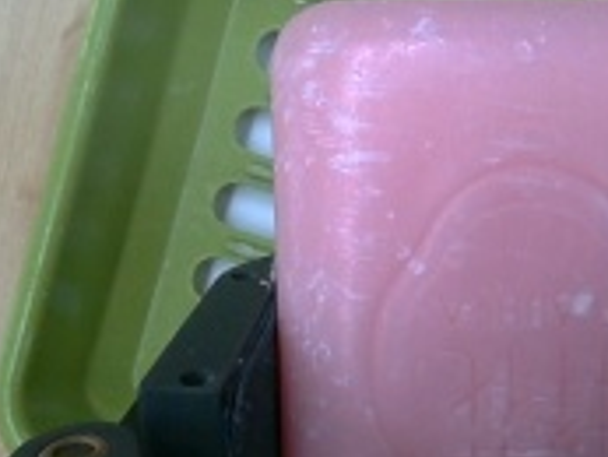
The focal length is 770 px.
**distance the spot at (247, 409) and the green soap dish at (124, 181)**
106mm

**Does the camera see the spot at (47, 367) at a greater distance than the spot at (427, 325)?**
Yep

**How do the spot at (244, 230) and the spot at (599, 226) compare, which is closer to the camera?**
The spot at (599, 226)

